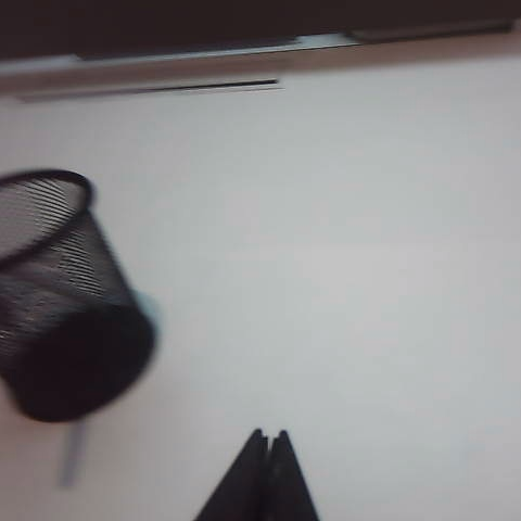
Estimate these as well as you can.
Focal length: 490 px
How much farther forward along the gripper's axis is the holder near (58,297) than the fingertips? Give it in m. Just the number.
=> 0.123
how much left or right till im lined up with the holder
Give it in m. Just the number. Positive means left.
=> 0.115
